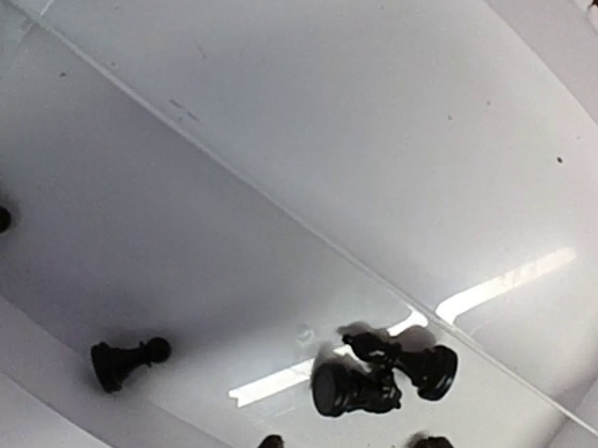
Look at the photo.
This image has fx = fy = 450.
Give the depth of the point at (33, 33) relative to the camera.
approximately 119 millimetres
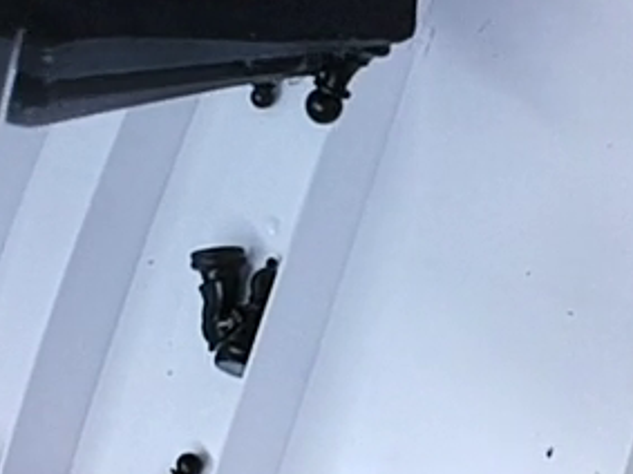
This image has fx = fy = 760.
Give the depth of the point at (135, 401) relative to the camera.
approximately 251 millimetres
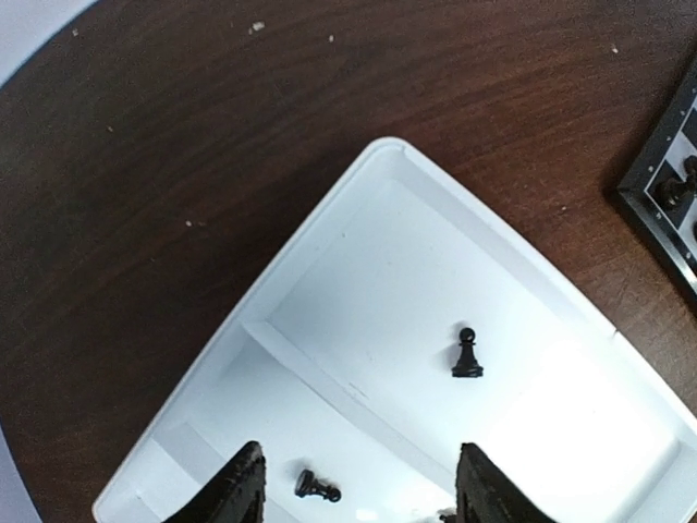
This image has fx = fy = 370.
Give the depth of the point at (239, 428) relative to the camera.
approximately 181 millimetres
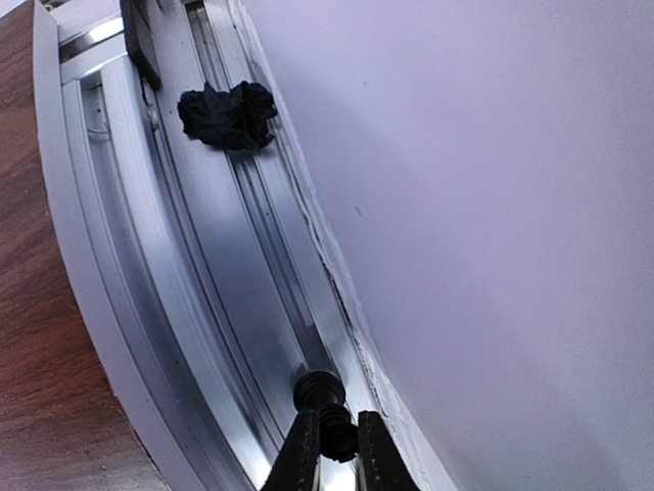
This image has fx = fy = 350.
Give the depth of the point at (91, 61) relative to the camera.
approximately 83 millimetres
